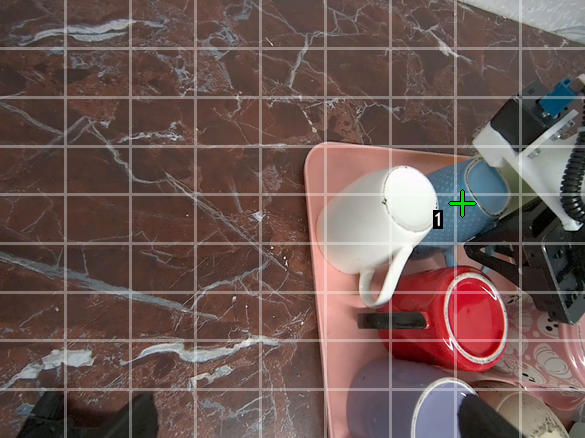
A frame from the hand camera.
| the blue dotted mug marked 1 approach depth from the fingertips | 186 millimeters |
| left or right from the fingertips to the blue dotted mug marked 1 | right |
